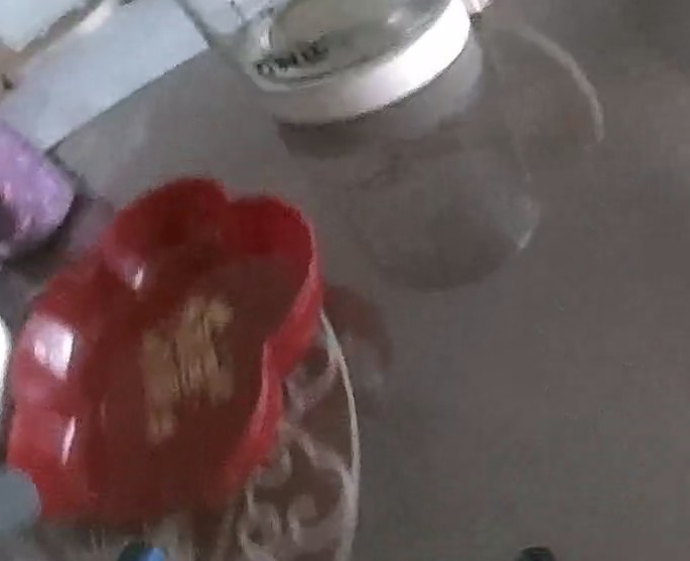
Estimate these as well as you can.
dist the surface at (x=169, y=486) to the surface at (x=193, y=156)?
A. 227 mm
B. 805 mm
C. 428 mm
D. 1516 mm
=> A
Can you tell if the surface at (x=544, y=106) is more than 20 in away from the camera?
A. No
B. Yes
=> A
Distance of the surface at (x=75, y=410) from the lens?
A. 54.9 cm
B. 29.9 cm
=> B
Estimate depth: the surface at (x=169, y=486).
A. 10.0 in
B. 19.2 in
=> A
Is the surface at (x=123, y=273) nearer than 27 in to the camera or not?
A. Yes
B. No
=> A
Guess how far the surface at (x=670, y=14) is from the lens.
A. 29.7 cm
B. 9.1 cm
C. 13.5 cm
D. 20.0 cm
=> A
